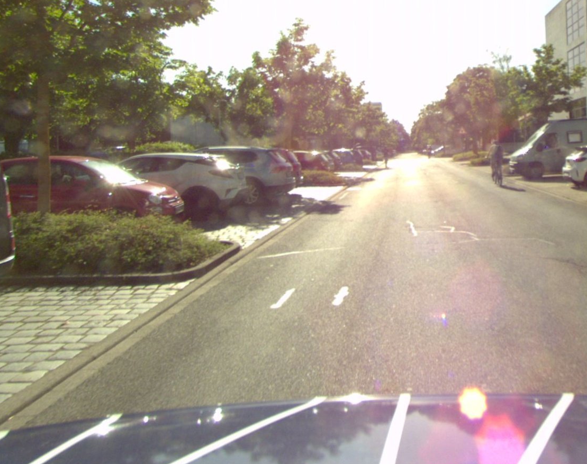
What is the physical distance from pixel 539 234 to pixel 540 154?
503 inches

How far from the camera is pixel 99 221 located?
931 centimetres

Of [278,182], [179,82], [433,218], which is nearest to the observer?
[433,218]

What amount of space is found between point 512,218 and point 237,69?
1413 inches

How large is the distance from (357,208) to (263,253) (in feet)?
17.9

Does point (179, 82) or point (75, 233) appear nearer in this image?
point (75, 233)

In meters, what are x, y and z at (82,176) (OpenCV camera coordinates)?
(-3.50, -1.05, 9.41)

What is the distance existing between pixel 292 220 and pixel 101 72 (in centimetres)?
559

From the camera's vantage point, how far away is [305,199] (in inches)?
633

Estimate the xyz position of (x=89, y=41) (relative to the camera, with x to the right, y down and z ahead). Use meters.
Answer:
(-2.88, -2.82, 7.57)

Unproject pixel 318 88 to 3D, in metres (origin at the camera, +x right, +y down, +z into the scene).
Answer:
(1.07, -5.75, 19.09)

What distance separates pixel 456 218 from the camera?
32.3 feet

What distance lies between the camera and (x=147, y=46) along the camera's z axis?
7.62 metres

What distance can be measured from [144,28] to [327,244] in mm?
4477

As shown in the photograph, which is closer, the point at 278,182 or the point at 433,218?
the point at 433,218

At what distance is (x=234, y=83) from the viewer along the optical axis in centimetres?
4032

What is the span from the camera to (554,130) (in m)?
18.1

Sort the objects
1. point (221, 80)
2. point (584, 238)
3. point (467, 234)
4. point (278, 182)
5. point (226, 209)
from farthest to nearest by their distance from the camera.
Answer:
point (221, 80) > point (278, 182) > point (226, 209) > point (467, 234) > point (584, 238)

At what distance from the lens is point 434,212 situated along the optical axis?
10731mm

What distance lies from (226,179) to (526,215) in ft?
22.1

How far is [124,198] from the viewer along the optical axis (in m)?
9.32

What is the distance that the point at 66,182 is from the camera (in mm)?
10722

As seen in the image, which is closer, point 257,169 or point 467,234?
point 467,234
